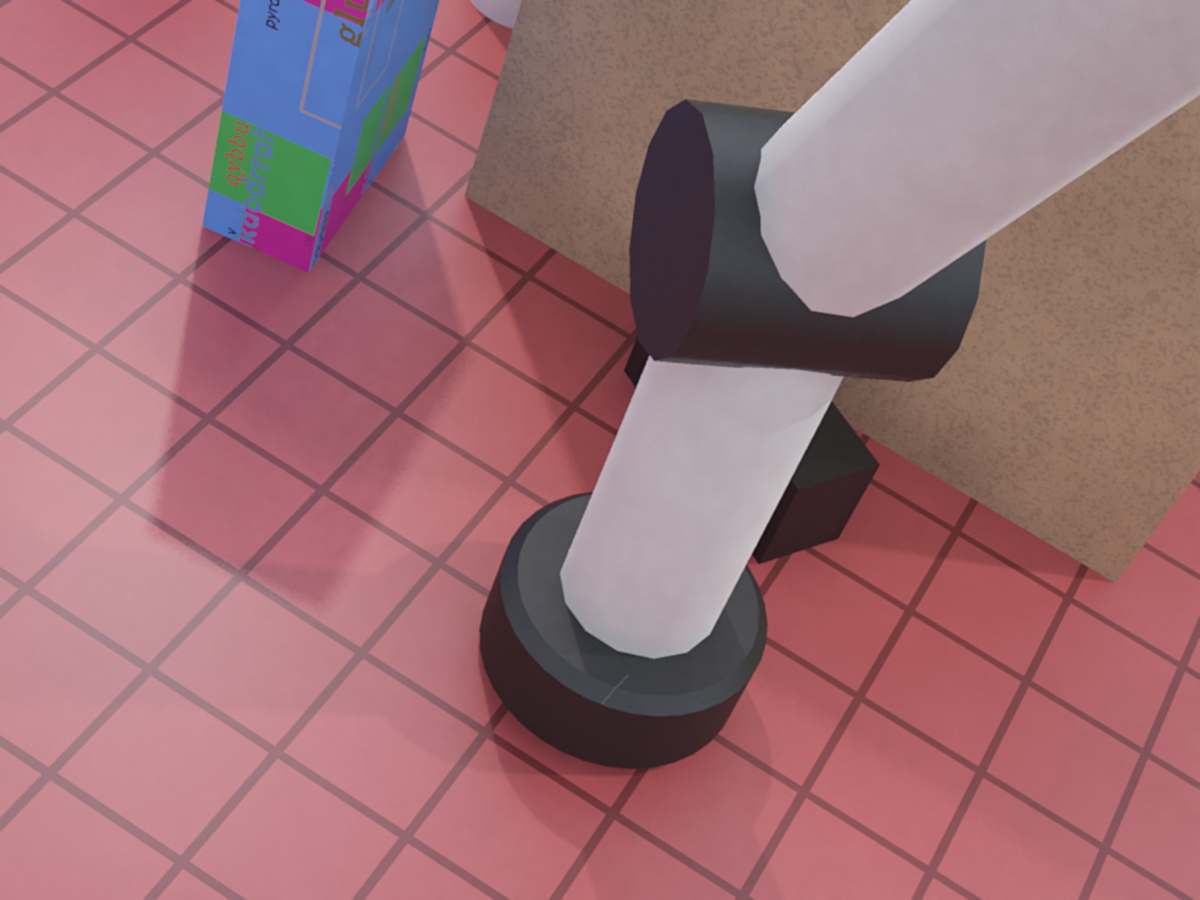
The spot at pixel [1154, 116] vs the spot at pixel [508, 15]: is the first one nearer the camera?
Options: Yes | No

Yes

Which of the spot at pixel [654, 287] and the spot at pixel [522, 578] is the camera farther from?
Options: the spot at pixel [522, 578] | the spot at pixel [654, 287]

the spot at pixel [522, 578]

Checking: how far is the spot at pixel [335, 120] from my camera right now?
Options: 62.4 centimeters | 17.5 centimeters | 9.3 centimeters | 33.1 centimeters

62.4 centimeters

I want to know how far the spot at pixel [1194, 407] is from the camera.
Options: 14.3 centimeters | 6.9 centimeters | 62.3 centimeters | 29.9 centimeters

62.3 centimeters

Compute the depth of the spot at pixel [1102, 396] in camera coordinates.
Options: 139.8 centimeters | 307.1 centimeters | 63.7 centimeters | 29.0 centimeters

63.7 centimeters

Work out how far the spot at pixel [654, 287] is from the spot at pixel [508, 15].
Options: 160.6 centimeters | 73.7 centimeters | 33.9 centimeters | 349.8 centimeters

33.9 centimeters

